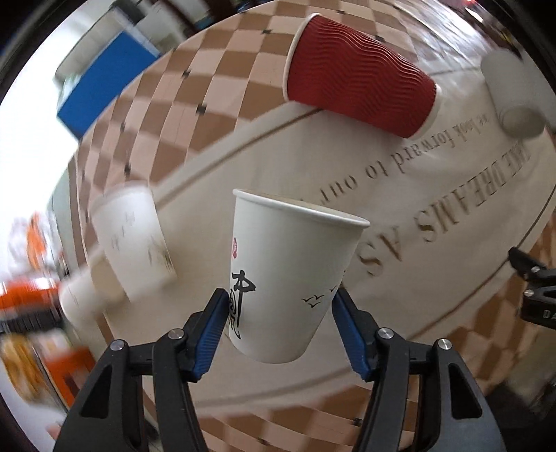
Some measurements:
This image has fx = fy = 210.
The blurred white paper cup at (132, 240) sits 158 millimeters from the camera.
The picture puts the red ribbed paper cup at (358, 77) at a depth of 109 millimeters.
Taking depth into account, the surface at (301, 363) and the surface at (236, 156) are 211 millimeters apart.
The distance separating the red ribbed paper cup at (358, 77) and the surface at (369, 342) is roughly 156 millimeters.
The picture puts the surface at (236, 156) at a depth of 195 millimeters.
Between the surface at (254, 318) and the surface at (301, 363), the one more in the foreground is the surface at (254, 318).
